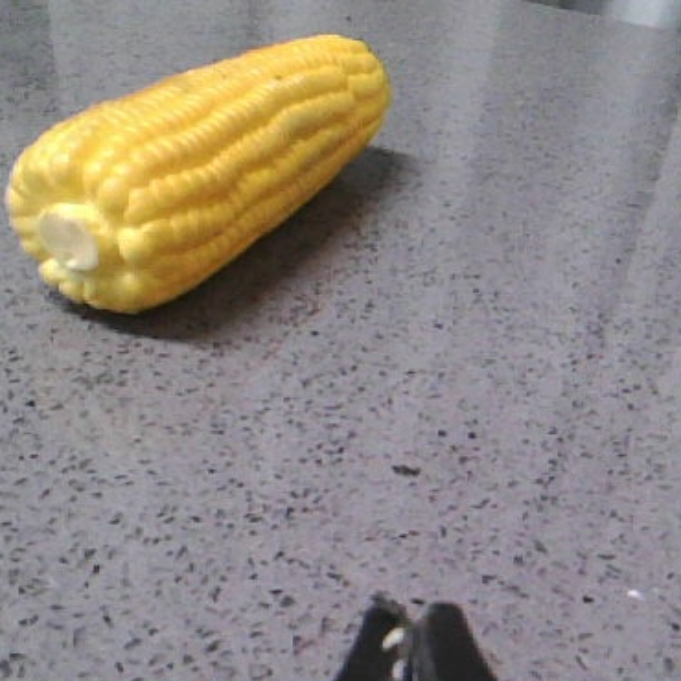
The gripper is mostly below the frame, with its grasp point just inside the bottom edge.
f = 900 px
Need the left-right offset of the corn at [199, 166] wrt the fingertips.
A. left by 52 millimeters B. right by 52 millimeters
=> A
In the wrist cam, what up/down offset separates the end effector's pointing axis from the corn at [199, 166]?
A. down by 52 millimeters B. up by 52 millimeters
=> B
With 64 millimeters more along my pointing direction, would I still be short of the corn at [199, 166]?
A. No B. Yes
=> B
